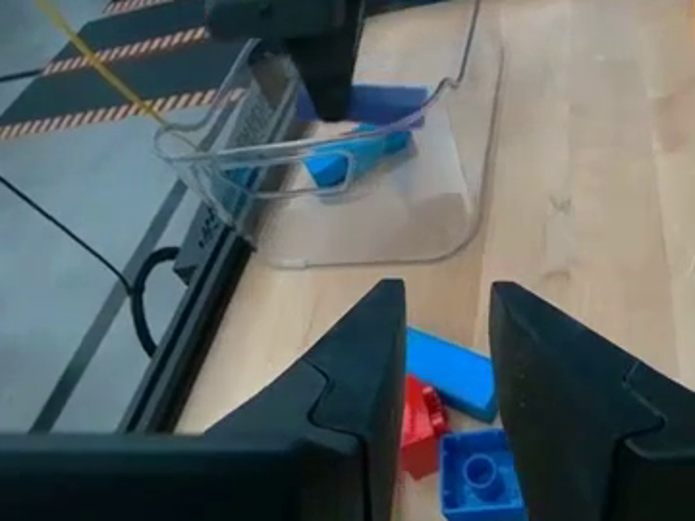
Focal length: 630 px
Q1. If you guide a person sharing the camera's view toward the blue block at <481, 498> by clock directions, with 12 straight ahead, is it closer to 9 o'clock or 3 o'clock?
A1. 3 o'clock

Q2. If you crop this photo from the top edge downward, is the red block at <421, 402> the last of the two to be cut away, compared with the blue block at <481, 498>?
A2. no

